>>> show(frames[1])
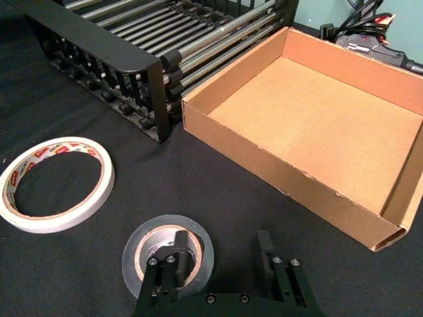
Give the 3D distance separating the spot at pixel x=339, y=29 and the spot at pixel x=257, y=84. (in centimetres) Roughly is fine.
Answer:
Roughly 14 cm.
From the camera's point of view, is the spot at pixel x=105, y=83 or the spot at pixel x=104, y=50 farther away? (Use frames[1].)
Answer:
The spot at pixel x=105, y=83 sits farther back.
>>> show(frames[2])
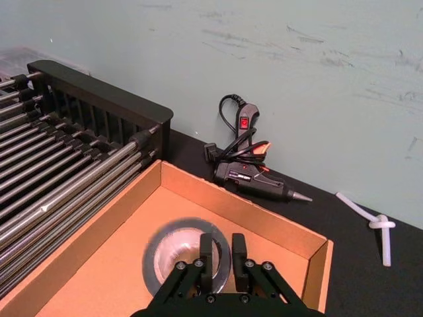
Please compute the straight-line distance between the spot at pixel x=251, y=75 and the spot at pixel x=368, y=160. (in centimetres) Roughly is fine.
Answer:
approx 17 cm
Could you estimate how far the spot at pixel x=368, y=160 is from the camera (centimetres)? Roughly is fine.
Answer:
It's roughly 31 cm from the lens.
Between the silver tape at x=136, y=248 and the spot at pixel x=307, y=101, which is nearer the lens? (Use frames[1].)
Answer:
It's the silver tape at x=136, y=248.
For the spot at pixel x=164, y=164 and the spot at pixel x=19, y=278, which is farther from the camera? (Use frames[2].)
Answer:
The spot at pixel x=164, y=164 is the more distant one.
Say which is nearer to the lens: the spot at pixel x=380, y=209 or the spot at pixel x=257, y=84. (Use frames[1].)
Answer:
It looks like the spot at pixel x=380, y=209 is nearer.
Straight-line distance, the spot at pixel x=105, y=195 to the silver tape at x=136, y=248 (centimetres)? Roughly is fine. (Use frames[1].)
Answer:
6 cm
